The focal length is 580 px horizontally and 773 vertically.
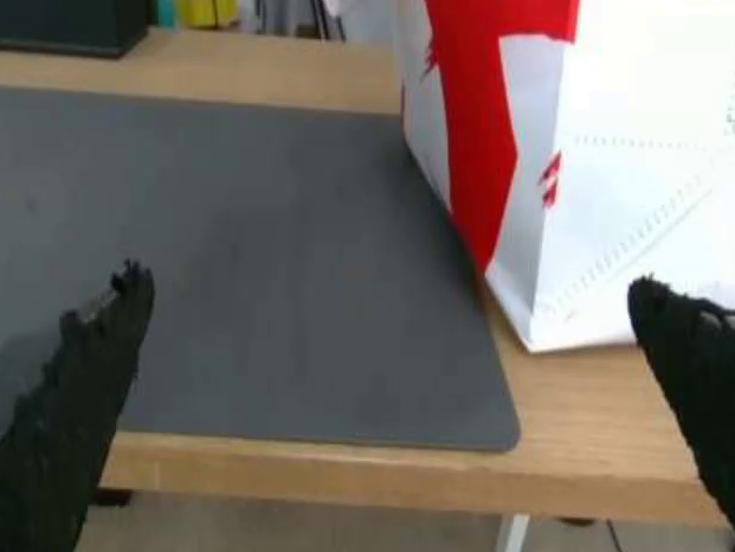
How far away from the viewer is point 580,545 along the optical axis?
1405 millimetres

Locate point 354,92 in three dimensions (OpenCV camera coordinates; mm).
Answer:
(-16, -158, 671)

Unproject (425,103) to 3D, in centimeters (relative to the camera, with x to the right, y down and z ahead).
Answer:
(3.6, -8.2, 37.0)

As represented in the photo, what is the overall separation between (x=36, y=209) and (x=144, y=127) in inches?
5.83

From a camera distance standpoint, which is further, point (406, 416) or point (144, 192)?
point (144, 192)

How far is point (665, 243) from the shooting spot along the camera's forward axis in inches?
12.40

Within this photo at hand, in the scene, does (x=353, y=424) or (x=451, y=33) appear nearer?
(x=353, y=424)

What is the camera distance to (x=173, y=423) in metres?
0.277

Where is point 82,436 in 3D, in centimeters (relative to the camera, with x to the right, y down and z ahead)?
(-4.7, 2.0, 9.3)

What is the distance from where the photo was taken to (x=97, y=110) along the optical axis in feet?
1.843

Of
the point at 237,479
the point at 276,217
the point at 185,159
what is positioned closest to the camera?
the point at 237,479

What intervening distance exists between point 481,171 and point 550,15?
7.4 cm

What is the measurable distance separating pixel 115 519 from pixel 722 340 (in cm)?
141.4

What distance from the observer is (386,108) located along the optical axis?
2.084 ft

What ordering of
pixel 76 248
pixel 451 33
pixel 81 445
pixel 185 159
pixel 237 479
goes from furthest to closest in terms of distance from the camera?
1. pixel 185 159
2. pixel 76 248
3. pixel 451 33
4. pixel 237 479
5. pixel 81 445

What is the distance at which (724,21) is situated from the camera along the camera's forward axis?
0.933ft

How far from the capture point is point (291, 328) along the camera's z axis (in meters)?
0.338

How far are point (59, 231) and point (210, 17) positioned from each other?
748 millimetres

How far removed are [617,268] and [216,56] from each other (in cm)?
58.1

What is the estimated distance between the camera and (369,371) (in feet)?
1.040

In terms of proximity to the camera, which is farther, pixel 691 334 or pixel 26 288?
pixel 26 288

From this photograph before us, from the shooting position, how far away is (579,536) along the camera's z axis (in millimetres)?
1415

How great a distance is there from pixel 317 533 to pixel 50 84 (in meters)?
0.977
